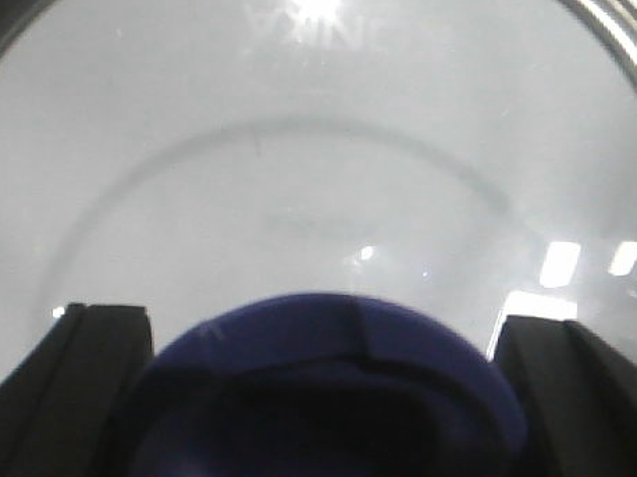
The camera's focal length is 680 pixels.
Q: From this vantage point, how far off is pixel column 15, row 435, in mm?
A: 81 mm
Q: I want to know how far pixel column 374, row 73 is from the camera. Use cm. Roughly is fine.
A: 20 cm
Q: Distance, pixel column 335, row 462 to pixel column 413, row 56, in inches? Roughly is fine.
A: 6 in
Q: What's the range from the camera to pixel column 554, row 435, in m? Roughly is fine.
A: 0.09 m
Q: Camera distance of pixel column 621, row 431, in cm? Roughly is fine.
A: 9 cm
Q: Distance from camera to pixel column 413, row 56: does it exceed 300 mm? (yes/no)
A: No
